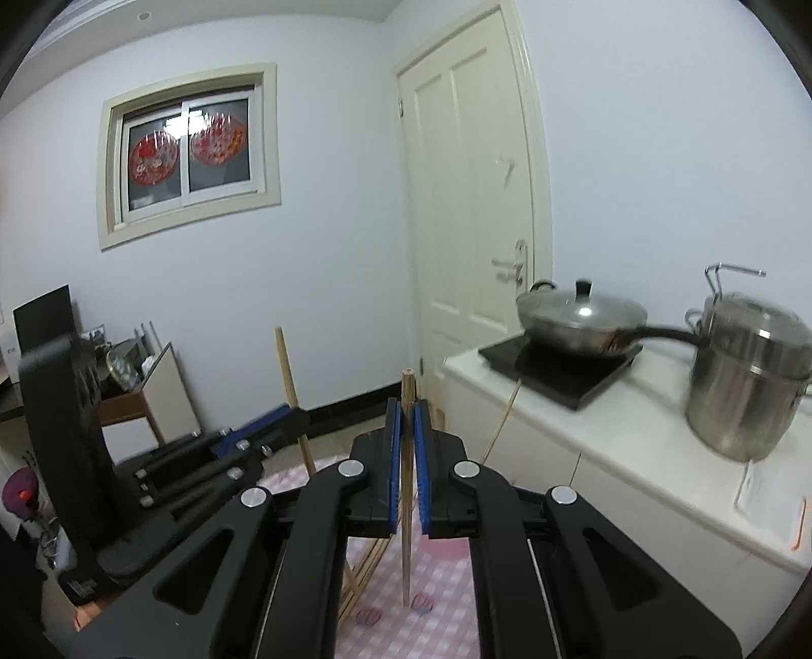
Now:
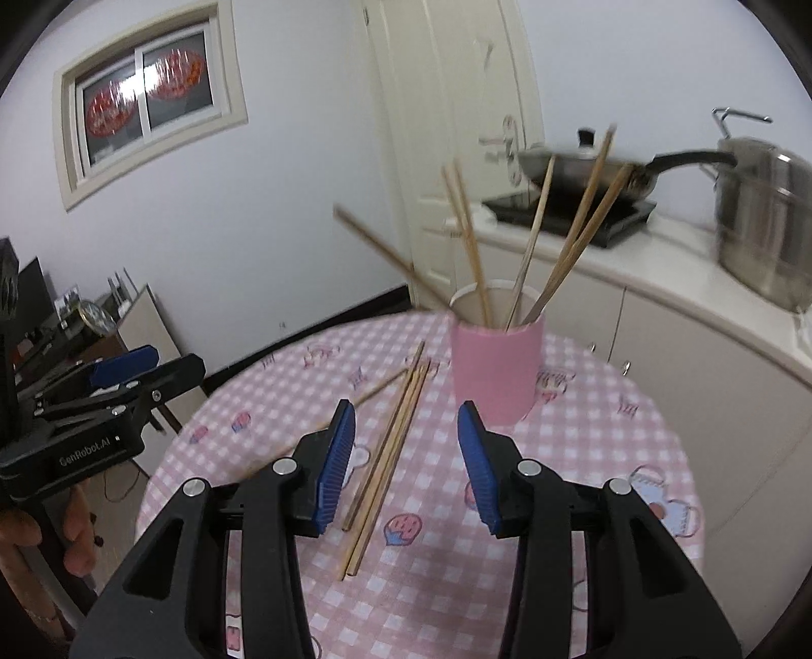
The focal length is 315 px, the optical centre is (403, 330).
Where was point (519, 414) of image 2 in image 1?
[461, 556]
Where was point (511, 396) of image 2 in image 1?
[454, 547]
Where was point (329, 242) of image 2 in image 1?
[345, 332]
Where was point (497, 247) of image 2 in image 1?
[483, 396]
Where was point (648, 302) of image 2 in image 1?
[597, 467]
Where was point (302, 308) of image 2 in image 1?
[313, 390]
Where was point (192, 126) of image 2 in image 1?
[228, 199]
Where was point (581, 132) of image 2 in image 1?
[579, 283]
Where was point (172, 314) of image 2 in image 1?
[190, 373]
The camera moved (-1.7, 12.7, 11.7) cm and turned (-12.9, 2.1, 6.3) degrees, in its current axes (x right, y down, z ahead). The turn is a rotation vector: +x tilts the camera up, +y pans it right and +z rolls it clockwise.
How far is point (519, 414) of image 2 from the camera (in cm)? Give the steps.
In image 1: (461, 556)
Lens distortion: too large to triangulate
Estimated depth ≈ 27.0 cm
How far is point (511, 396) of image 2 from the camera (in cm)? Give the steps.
In image 1: (454, 547)
Lens distortion: too large to triangulate
Estimated depth ≈ 25.2 cm
